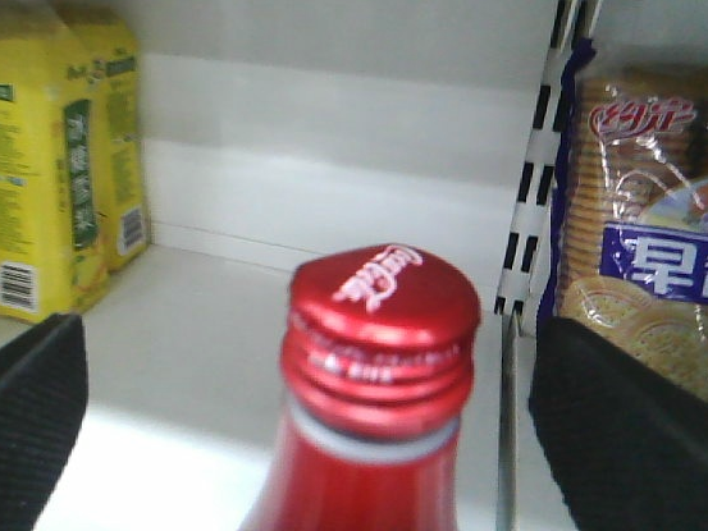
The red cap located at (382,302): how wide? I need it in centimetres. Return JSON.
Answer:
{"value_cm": 2.6}
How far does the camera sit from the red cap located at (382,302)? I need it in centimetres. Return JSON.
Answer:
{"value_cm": 8.7}
